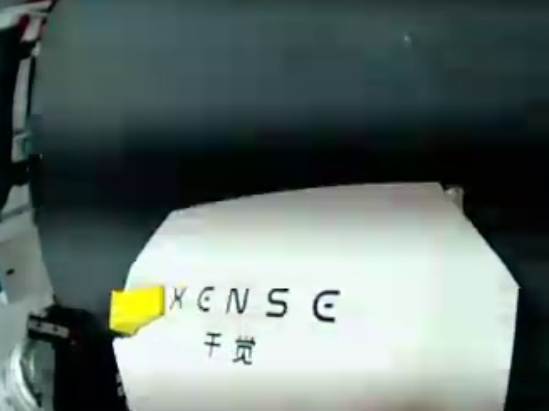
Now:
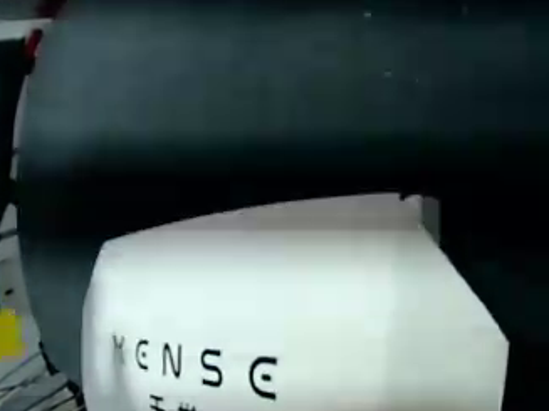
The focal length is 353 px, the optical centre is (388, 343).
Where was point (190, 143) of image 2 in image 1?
[242, 124]
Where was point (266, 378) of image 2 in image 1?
[328, 306]
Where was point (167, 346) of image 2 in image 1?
[234, 290]
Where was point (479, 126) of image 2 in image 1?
[490, 127]
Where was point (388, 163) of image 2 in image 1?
[421, 151]
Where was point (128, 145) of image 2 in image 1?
[172, 123]
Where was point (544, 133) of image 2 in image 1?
[539, 133]
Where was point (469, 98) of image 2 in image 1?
[483, 104]
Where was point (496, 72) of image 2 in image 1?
[504, 85]
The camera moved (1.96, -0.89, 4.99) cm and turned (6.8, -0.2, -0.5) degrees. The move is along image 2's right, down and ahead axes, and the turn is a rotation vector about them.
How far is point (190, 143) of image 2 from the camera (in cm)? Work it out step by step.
Match in image 1: (242, 124)
Lens distortion: too large to triangulate
Estimated depth ~ 16.2 cm
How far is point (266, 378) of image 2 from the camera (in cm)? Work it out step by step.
Match in image 1: (328, 306)
Lens distortion: too large to triangulate
Estimated depth ~ 12.9 cm
